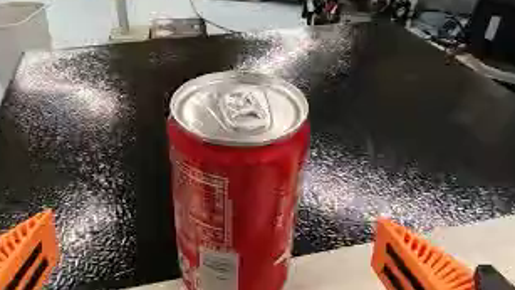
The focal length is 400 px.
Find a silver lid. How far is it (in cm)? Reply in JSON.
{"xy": [239, 109], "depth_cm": 15.3}
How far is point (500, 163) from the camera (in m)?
0.291
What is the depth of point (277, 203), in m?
0.159
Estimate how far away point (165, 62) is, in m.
0.441
